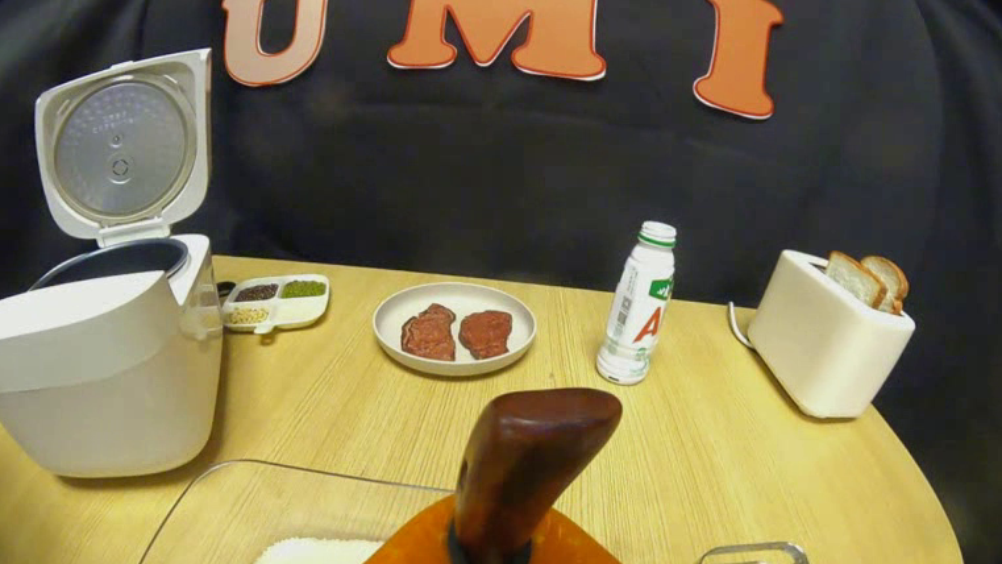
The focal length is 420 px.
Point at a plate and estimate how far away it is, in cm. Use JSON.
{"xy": [466, 298], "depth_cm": 59.8}
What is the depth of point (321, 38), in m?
0.57
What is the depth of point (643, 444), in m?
0.35
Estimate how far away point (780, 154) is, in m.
0.57
